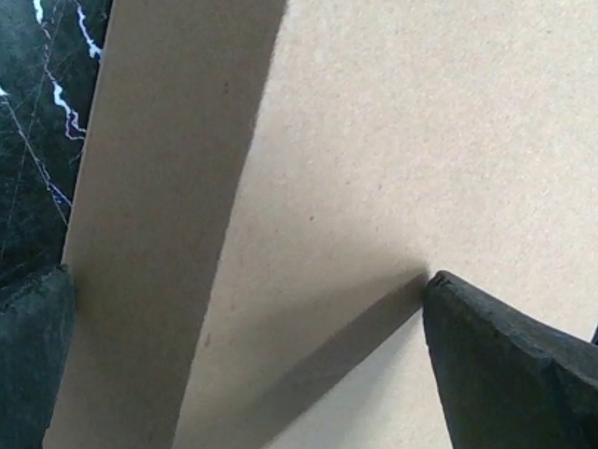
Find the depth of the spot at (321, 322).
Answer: 0.134 m or so.
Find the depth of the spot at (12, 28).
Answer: 0.129 m or so.
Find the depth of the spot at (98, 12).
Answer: 0.141 m or so.
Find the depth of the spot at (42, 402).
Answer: 0.125 m or so.
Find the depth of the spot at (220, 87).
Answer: 0.109 m or so.
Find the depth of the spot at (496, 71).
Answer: 0.142 m or so.
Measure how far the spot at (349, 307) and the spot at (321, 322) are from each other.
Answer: Roughly 0.008 m.
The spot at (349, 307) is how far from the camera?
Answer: I'd estimate 0.138 m.
